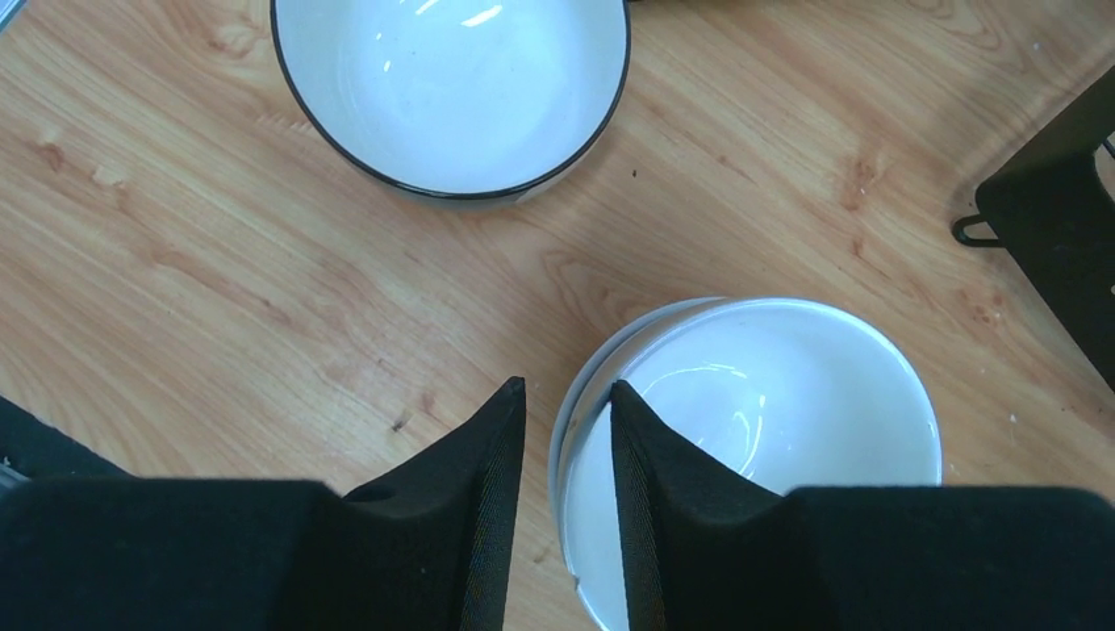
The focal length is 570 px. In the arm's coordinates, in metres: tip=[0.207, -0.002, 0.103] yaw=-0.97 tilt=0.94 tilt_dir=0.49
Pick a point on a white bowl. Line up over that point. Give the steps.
White bowl: at (458, 91)
Going straight down, the gripper lands at: (534, 376)
Offset right in the picture ≈ -0.034 m
Offset up in the picture ≈ 0.117 m
Picture right, in the arm's axes = (cos(yaw), sin(yaw)) = (cos(-0.97), sin(-0.97)) = (0.565, -0.825)
Picture up, in the arm's axes = (-sin(yaw), cos(yaw)) = (0.825, 0.565)
Move = offset right × picture right + offset up × picture up = -0.034 × (0.565, -0.825) + 0.117 × (0.825, 0.565) = (0.077, 0.094) m
Target = tip + move = (0.207, -0.002) + (0.077, 0.094) = (0.284, 0.092) m
Distance to move = √(0.077² + 0.094²) = 0.122 m
Lined up already (within 0.02 m)? 0.122 ≥ 0.02, so no
